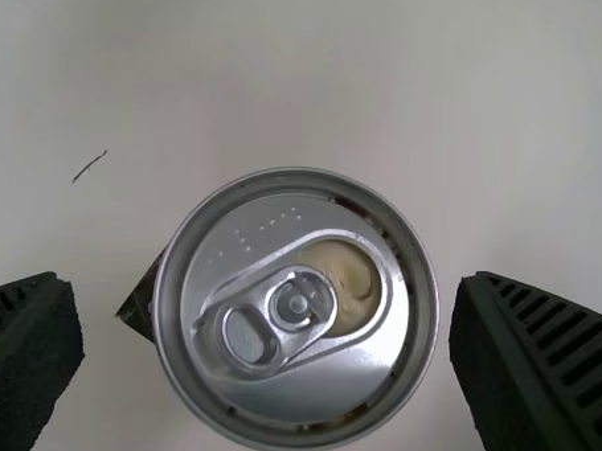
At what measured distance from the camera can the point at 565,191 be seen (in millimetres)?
278

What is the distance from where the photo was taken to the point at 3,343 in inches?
3.56

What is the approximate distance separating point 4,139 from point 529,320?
25.5cm

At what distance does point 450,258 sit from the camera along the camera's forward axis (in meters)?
0.263

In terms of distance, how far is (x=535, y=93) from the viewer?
29.1 centimetres

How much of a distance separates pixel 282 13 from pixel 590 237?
8.12 inches

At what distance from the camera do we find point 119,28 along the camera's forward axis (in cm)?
27.6

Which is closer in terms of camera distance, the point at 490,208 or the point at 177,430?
the point at 177,430

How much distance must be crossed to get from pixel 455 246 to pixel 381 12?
0.455 ft

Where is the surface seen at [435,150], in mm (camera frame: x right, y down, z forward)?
(72, -40, 277)

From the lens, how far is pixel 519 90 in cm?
29.1

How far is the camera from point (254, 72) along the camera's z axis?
0.278 metres

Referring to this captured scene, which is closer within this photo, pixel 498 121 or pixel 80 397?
pixel 80 397

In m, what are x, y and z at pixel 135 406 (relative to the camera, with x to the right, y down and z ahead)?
(-0.075, 0.082, 0.231)

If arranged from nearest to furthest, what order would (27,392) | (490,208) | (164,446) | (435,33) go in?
1. (27,392)
2. (164,446)
3. (490,208)
4. (435,33)

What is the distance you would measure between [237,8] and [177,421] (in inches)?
8.50

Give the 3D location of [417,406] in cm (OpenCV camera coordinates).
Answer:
(5.5, 8.6, 24.2)

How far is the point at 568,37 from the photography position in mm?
303

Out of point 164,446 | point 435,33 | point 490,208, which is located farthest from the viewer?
point 435,33

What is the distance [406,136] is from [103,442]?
0.689ft

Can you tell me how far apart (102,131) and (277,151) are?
0.089m

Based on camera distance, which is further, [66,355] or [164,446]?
[164,446]

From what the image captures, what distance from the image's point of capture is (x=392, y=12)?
0.295 metres
